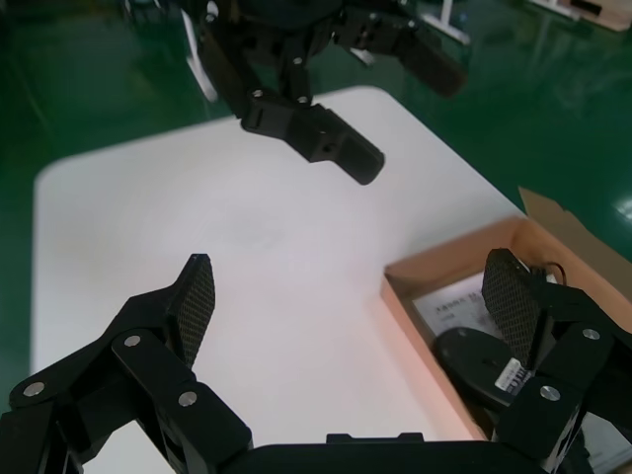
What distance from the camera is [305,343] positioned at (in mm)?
431

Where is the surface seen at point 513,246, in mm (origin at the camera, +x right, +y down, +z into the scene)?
(234, 11, 506)

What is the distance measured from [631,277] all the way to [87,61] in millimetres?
3060

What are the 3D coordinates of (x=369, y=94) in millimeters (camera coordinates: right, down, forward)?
(97, -258, 781)

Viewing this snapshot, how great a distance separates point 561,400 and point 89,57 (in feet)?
10.67

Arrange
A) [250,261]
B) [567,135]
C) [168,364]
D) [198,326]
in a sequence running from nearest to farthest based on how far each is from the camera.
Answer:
1. [168,364]
2. [198,326]
3. [250,261]
4. [567,135]

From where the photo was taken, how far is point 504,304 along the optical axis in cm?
13.6

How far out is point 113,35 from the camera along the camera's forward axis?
2.98 meters

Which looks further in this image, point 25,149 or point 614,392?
point 25,149

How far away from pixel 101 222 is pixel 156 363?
529mm

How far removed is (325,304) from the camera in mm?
463

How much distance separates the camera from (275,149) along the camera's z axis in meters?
0.67

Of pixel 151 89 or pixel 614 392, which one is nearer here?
pixel 614 392

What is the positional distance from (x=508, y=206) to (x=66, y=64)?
2.93 metres

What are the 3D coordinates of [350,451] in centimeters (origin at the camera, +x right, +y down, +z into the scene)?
(0.5, 3.4, 6.8)

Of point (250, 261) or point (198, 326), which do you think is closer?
point (198, 326)

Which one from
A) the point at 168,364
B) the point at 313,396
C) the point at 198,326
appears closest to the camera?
the point at 168,364

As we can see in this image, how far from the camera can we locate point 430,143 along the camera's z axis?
26.51 inches

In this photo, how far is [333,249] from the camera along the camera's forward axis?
0.52m

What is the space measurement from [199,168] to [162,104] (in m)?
1.89

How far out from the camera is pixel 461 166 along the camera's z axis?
633 millimetres

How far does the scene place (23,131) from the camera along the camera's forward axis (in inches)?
84.10

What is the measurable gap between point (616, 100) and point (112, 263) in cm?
259.3
